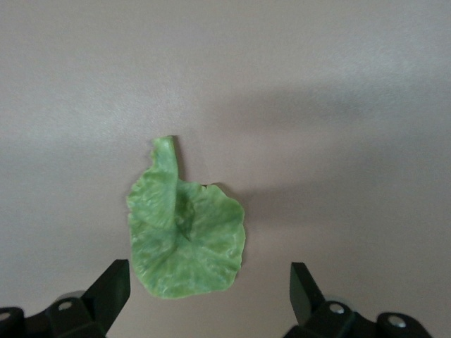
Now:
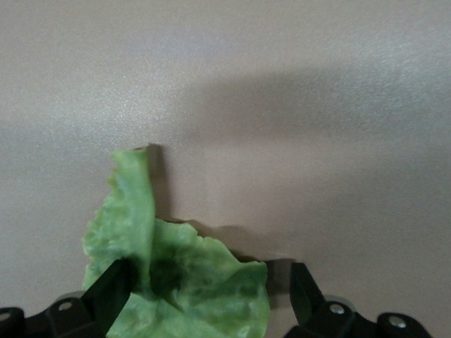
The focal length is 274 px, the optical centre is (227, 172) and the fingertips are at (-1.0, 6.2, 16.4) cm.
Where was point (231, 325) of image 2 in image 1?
[222, 248]
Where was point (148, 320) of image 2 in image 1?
[168, 246]
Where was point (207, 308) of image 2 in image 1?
[207, 239]
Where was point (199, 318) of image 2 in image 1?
[202, 245]
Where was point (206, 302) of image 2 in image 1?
[207, 235]
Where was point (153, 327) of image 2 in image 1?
[171, 251]
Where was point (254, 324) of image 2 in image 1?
[236, 246]
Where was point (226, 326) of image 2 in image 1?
[219, 248]
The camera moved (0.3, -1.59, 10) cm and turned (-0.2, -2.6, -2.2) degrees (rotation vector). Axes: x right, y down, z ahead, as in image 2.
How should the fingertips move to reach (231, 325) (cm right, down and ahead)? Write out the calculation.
Match in image 1: (222, 248)
Lens distortion: small
Corrected for the turn = (222, 248) rotated by (0.2, 2.6, 2.2) degrees = (232, 247)
Disparity in y = 247 - 325 = -78 px
Pixels from centre = 247 - 172 = 75 px
Depth = (focal length * move down - pixels from centre * move ahead) / disparity = (274 * (-1.59) - 75 * 10) / (-78) = (-435.66 - 750) / (-78) = -1185.66 / (-78) = 15.2 cm
Right of the camera: about 0.2 cm
Down from the camera: about 8.6 cm
Offset = (right, down, depth) - fingertips = (0.2, 8.6, 15.2) - (-1.0, 6.2, 16.4) = (1.2, 2.4, -1.2) cm
Would closing now pinch that exact spot? no
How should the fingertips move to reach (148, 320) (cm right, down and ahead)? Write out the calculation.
Match in image 1: (168, 246)
Lens distortion: small
Corrected for the turn = (168, 246) rotated by (0.2, 2.6, 2.2) degrees = (178, 242)
Disparity in y = 242 - 320 = -78 px
Pixels from centre = 242 - 172 = 70 px
Depth = (focal length * move down - pixels from centre * move ahead) / disparity = (274 * (-1.59) - 70 * 10) / (-78) = (-435.66 - 700) / (-78) = -1135.66 / (-78) = 14.6 cm
Right of the camera = (x - centre x) * depth / focal length = (148 - 227) * 14.6 / 274 = -4.2 cm
Down from the camera = (y - centre y) * depth / focal length = (320 - 172) * 14.6 / 274 = 7.9 cm
Offset = (right, down, depth) - fingertips = (-4.2, 7.9, 14.6) - (-1.0, 6.2, 16.4) = (-3.2, 1.7, -1.8) cm
Would closing now pinch that exact spot? maybe
